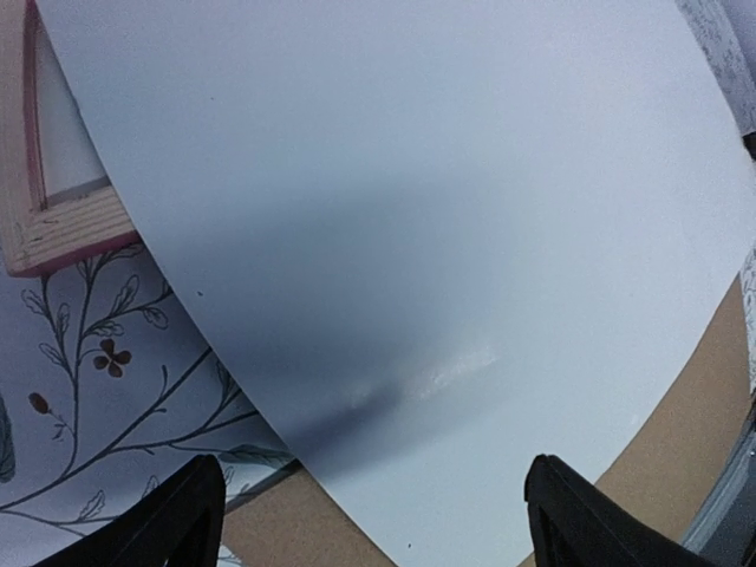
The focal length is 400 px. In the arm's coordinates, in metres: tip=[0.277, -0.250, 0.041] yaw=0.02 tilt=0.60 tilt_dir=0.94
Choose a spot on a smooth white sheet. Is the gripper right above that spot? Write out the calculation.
Smooth white sheet: at (450, 225)
Where the gripper would land: (336, 436)
Error right in the picture ≈ 0.040 m
Error up in the picture ≈ 0.070 m
Picture right, in the arm's axes = (cos(yaw), sin(yaw)) = (cos(0.02), sin(0.02)) = (1.000, 0.020)
Picture up, in the arm's axes = (-sin(yaw), cos(yaw)) = (-0.020, 1.000)
Move = error right × picture right + error up × picture up = 0.040 × (1.000, 0.020) + 0.070 × (-0.020, 1.000) = (0.039, 0.071) m
New position = tip + move = (0.277, -0.250) + (0.039, 0.071) = (0.316, -0.179) m
Distance to move = √(0.039² + 0.071²) = 0.081 m
Lined up (within 0.02 m)? 0.081 ≥ 0.02, so no
